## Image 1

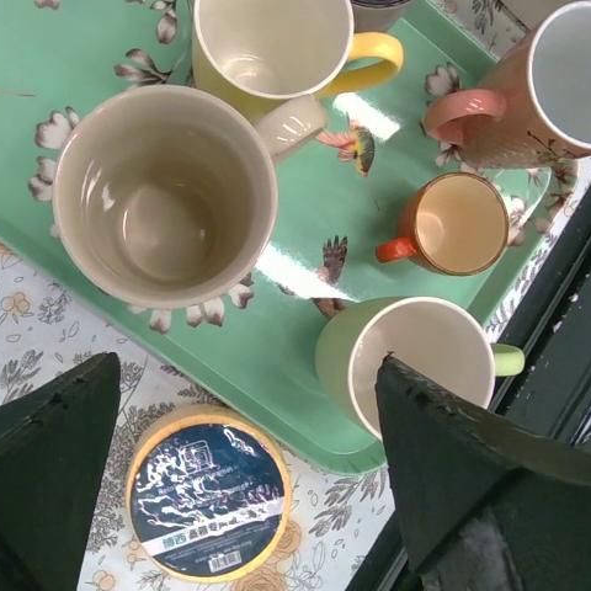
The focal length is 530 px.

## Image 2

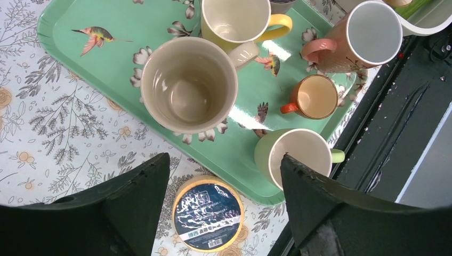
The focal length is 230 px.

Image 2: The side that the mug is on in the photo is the right.
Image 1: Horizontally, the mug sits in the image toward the right.
